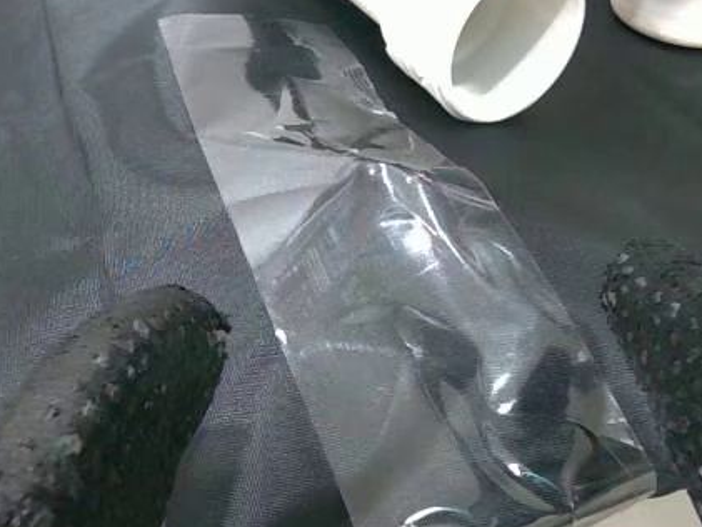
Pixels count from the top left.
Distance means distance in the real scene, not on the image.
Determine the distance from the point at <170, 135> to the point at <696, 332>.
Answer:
0.161 metres.
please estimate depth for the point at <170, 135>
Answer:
0.201 metres.
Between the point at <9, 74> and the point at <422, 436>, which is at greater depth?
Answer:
The point at <9, 74>.
